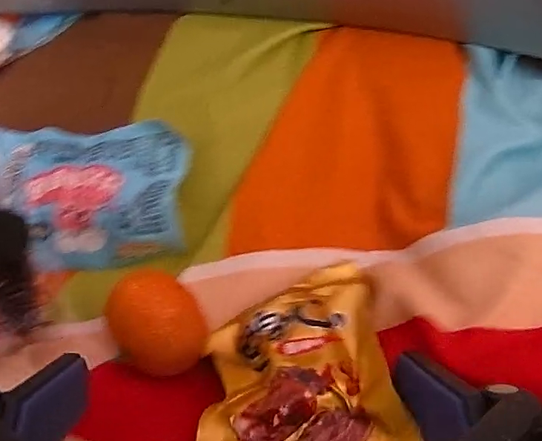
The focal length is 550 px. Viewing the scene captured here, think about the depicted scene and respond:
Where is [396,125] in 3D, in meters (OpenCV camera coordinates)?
(0.051, -0.038, 0.217)

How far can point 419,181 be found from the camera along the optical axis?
0.203 metres

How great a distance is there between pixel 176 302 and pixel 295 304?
0.038 m

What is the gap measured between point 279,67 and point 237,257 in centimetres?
9.1

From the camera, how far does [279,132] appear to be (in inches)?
8.75

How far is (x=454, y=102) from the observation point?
8.59 inches

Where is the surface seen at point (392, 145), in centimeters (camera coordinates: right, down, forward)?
(4.9, -3.0, 21.4)

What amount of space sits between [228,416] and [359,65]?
0.526 feet

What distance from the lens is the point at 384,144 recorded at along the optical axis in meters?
0.216

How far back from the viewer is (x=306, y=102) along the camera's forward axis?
0.228m

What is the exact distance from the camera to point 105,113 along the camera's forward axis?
9.35 inches

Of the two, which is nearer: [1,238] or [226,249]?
[1,238]

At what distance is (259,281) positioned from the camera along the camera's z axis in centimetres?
19.7

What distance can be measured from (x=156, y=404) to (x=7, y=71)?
199mm

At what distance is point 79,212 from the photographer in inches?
8.28

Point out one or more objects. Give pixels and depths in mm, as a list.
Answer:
- small orange fruit (156, 321): 163 mm
- gold packet (300, 418): 142 mm

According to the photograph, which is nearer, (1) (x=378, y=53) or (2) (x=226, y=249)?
(2) (x=226, y=249)

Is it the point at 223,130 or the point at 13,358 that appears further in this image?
the point at 223,130
